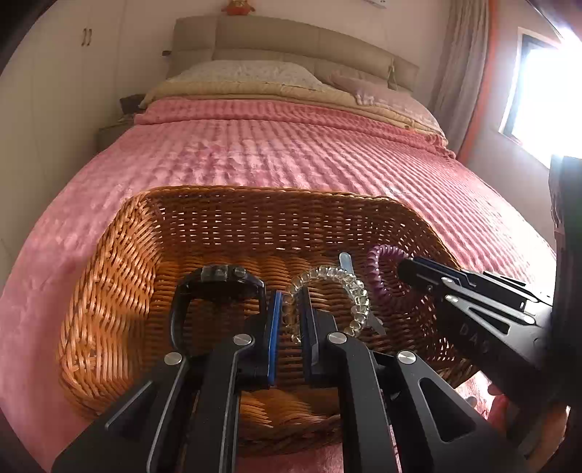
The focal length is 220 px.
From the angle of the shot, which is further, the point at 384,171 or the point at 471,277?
the point at 384,171

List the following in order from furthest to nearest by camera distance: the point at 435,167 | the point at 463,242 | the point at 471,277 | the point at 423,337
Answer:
the point at 435,167 > the point at 463,242 > the point at 423,337 > the point at 471,277

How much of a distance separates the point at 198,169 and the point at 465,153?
2.130 meters

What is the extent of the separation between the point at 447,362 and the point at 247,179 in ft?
1.099

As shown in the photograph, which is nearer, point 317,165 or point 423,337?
point 423,337

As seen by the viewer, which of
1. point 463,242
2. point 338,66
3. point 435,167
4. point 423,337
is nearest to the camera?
point 423,337

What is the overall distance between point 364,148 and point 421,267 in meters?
0.568

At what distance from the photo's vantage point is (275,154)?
1.404 ft

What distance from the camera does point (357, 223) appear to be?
8.70 inches

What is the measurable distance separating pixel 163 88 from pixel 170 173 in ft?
2.351

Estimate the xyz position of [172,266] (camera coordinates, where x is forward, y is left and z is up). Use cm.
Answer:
(18.0, 10.5, -2.3)

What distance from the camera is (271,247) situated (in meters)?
0.210

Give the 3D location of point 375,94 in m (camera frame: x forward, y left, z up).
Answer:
(0.934, -0.442, 0.767)

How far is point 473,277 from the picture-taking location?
124 mm

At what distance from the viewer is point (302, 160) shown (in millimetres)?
421

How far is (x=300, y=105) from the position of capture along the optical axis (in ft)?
2.745

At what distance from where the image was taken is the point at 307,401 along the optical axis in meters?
0.114

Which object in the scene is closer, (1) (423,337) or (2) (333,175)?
(1) (423,337)

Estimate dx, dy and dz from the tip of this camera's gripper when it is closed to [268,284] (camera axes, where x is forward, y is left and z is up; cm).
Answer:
(5.3, 1.9, -0.1)

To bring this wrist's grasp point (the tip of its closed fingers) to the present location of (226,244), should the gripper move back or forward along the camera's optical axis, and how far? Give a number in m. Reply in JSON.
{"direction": "forward", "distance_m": 0.070}

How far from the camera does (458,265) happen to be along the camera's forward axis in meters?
0.159

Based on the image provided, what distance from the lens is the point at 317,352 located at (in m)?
0.074

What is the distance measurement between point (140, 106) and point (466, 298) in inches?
43.08

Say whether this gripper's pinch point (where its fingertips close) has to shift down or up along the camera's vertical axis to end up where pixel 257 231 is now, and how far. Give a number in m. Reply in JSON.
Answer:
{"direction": "up", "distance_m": 0.043}

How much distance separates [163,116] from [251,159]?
0.467m

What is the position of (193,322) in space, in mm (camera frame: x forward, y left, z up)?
(147, 72, -60)

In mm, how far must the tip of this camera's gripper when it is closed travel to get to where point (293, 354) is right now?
43
